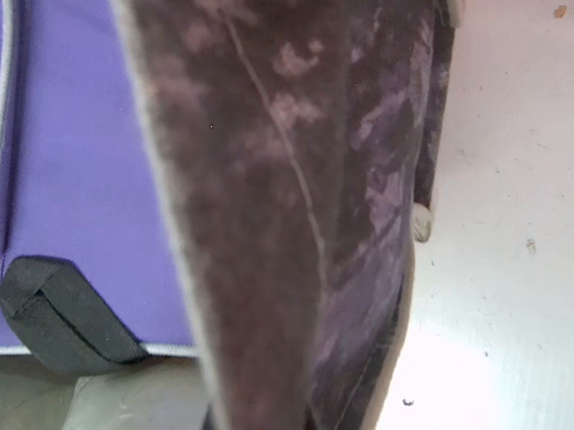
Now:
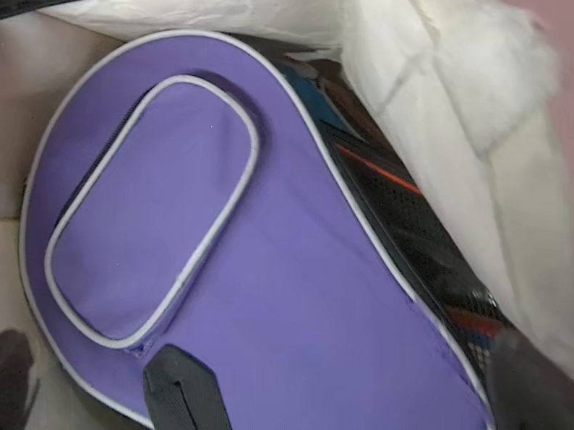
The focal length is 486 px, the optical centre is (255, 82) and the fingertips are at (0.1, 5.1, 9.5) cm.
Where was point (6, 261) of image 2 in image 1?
out of view
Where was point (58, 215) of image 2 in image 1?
out of view
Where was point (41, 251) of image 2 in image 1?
out of view
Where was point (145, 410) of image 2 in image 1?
[16, 339]
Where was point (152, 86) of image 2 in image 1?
out of view
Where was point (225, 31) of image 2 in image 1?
out of view
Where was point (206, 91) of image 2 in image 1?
out of view
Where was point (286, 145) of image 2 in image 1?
out of view
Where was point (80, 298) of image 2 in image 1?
out of view
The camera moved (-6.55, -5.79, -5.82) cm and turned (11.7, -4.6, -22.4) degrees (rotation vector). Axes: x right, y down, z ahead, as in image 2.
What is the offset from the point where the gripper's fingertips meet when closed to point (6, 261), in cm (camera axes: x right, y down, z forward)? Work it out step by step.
Match in image 1: out of view, so can't triangulate
Depth by eye ≈ 27.8 cm
Right of the camera ≈ -14.2 cm
Down from the camera ≈ 9.6 cm
From the fingertips = (right, down, depth) − fingertips = (-14.2, 9.6, 27.8) − (0.1, 5.1, 9.5) = (-14.3, 4.5, 18.3) cm
Between the fingers? no
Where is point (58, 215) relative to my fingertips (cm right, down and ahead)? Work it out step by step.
Match in image 1: out of view, so can't triangulate
Depth by eye ≈ 29.1 cm
Right of the camera ≈ -11.8 cm
Down from the camera ≈ 7.4 cm
From the fingertips = (right, down, depth) − fingertips = (-11.8, 7.4, 29.1) − (0.1, 5.1, 9.5) = (-11.9, 2.3, 19.6) cm
Between the fingers? no
